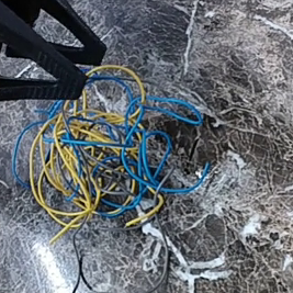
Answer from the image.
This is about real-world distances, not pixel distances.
### What distance separates point column 36, row 257 from point column 175, row 99?
16.3 centimeters

### what depth is point column 211, row 70 at
27.8 centimeters

### Depth of point column 284, row 285 from the viewer?
19.2 centimeters

### Give me the range from the camera to point column 175, row 99.
28.2 centimeters

### Report the depth value at point column 72, row 230.
27.5 centimeters

### From where this photo was taken, how far away is point column 136, row 109?
28.7 centimeters

### How far does the camera sit from point column 36, row 257?
27.9 centimeters

### Point column 58, row 235 closer than 20 centimeters to the lens? Return a boolean.
false

